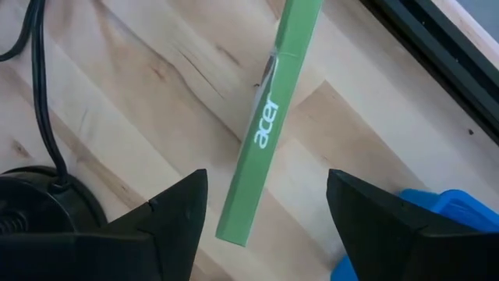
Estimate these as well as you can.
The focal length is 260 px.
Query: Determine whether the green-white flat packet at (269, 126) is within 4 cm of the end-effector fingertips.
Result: yes
